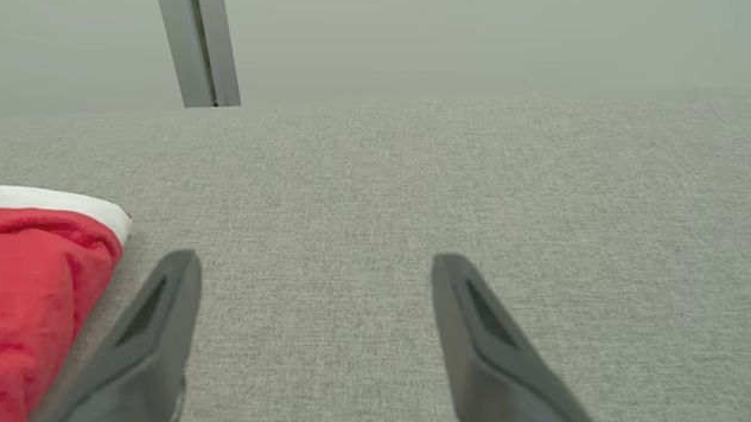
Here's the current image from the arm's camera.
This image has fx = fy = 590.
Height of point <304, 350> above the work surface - 0 millimetres
